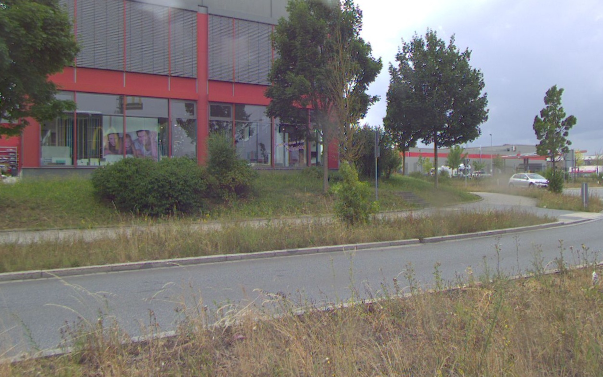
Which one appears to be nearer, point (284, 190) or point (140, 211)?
point (140, 211)

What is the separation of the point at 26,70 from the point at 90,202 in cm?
444

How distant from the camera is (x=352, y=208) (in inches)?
499

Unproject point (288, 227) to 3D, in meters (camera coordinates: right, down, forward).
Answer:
(-0.31, 0.86, 10.85)

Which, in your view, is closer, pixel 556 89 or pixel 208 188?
pixel 208 188

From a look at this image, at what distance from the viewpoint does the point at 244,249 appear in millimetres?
9560

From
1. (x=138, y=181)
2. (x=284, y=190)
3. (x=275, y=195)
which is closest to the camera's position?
(x=138, y=181)

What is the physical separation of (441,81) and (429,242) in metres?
14.0

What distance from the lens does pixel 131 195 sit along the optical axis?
592 inches

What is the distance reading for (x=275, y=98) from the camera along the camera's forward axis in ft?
66.1

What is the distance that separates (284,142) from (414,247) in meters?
18.7

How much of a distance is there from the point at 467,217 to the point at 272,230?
603 cm

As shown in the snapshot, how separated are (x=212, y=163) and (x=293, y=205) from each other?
3474mm

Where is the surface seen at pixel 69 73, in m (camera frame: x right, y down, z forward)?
(-10.78, -5.12, 21.38)

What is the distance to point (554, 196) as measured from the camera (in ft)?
74.5

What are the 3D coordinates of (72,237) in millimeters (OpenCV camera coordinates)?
(-4802, 993, 9768)

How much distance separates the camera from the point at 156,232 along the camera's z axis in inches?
373

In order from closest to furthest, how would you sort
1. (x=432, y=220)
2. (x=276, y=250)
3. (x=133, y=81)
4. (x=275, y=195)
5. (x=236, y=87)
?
(x=276, y=250) → (x=432, y=220) → (x=275, y=195) → (x=133, y=81) → (x=236, y=87)

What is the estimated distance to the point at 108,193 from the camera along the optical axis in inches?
644

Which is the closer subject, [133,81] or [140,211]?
[140,211]

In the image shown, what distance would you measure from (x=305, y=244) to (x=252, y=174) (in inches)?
369

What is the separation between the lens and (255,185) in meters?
20.3

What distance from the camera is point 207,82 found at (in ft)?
81.8
